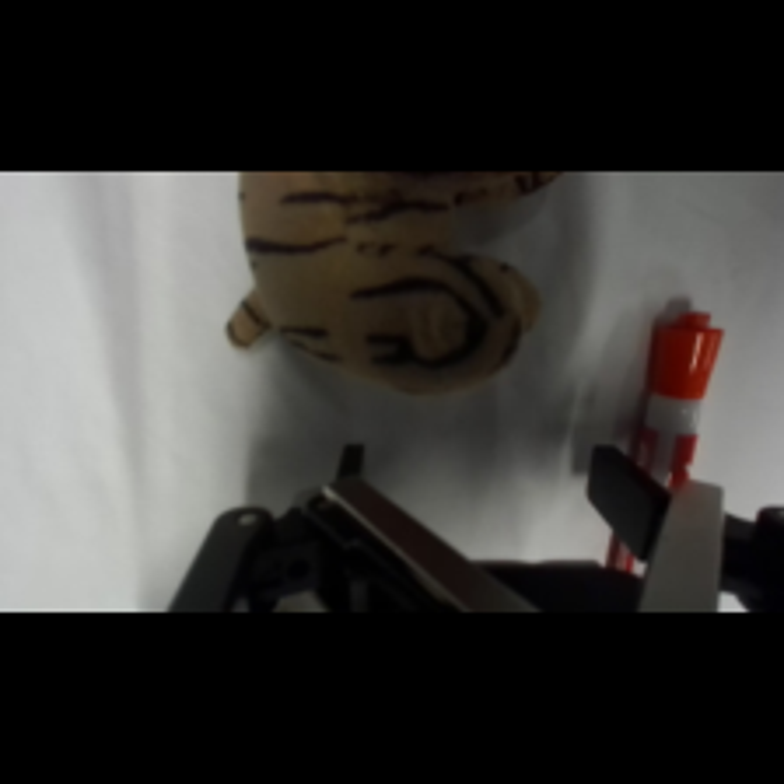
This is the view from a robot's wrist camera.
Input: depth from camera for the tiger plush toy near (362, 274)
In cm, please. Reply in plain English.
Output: The tiger plush toy near (362, 274) sits about 8.5 cm away.
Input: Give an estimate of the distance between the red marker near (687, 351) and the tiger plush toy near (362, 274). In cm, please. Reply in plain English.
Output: Approximately 12.3 cm.
